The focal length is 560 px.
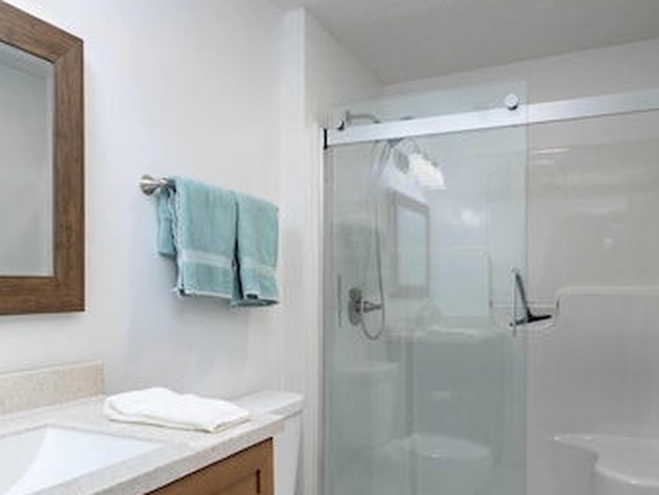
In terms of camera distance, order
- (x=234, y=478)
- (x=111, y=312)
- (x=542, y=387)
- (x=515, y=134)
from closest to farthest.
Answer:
1. (x=234, y=478)
2. (x=111, y=312)
3. (x=515, y=134)
4. (x=542, y=387)

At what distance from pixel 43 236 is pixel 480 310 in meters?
1.58

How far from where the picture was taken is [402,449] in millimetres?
2344

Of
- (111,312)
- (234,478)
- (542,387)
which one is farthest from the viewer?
(542,387)

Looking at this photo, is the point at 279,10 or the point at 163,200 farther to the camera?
the point at 279,10

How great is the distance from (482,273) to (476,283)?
1.8 inches

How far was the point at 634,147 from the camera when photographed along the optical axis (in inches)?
105

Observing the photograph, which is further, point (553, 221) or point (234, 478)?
point (553, 221)

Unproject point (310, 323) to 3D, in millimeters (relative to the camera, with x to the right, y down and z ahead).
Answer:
(-84, 332, 2361)

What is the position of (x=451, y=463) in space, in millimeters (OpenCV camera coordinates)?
(502, 895, 2255)

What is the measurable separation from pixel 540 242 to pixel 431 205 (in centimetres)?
80

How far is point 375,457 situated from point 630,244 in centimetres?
155

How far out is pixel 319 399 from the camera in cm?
236

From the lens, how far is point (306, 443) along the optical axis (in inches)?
92.0

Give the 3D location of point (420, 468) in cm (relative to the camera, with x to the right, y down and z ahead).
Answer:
(38, 94, 230)

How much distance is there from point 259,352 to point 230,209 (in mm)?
653

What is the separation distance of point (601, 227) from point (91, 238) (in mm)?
2298

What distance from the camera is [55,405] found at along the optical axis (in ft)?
4.21

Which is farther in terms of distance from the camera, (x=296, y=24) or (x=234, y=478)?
(x=296, y=24)

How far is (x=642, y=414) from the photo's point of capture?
8.20 feet

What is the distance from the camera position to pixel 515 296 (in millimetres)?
2189

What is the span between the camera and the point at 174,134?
1779 mm

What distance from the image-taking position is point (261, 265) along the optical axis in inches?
74.8
